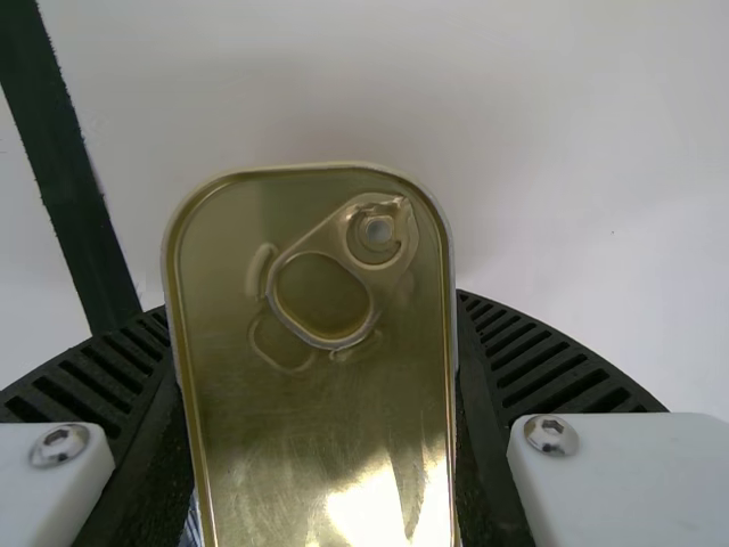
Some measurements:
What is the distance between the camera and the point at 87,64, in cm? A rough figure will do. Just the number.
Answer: 14
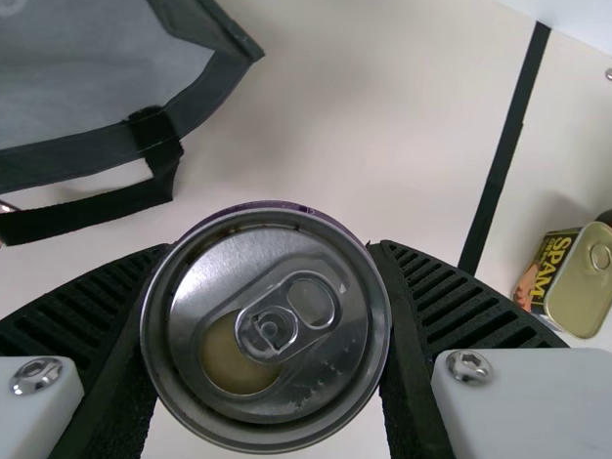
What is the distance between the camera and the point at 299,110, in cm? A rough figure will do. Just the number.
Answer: 36
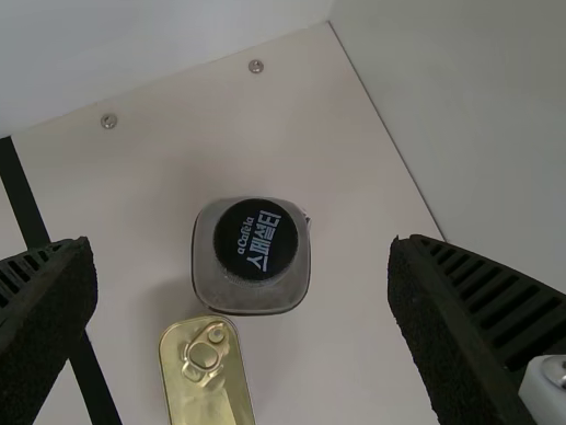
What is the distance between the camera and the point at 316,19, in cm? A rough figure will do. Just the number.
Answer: 41
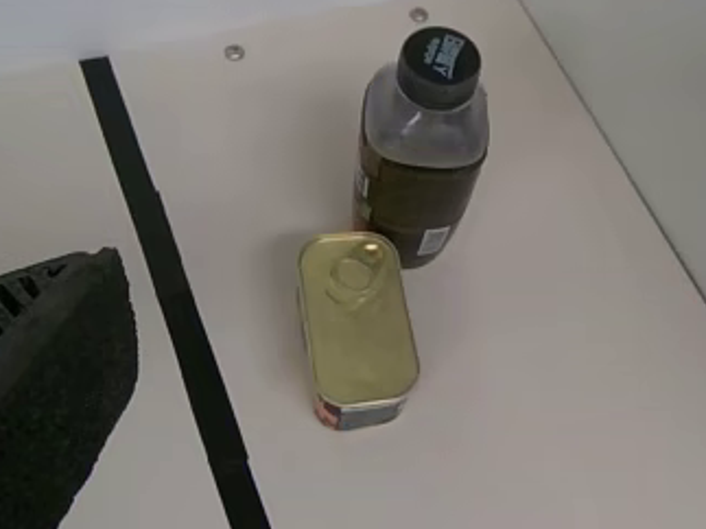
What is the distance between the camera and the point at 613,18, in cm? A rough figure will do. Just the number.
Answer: 56
